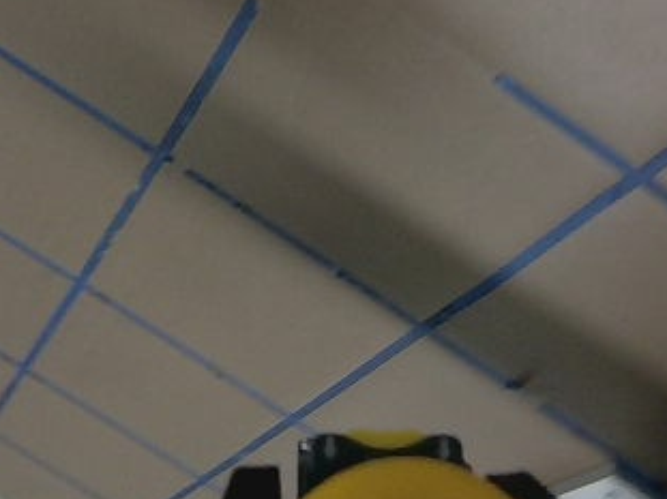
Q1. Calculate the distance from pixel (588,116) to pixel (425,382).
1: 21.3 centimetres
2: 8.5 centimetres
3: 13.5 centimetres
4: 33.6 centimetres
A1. 4

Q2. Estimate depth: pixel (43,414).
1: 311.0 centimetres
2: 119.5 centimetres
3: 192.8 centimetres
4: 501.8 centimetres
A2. 2

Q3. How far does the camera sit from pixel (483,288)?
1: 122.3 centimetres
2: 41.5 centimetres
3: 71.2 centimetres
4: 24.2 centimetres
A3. 3

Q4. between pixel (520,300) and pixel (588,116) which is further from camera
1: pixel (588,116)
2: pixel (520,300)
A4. 2

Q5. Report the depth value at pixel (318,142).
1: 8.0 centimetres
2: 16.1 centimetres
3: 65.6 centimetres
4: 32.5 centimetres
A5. 3

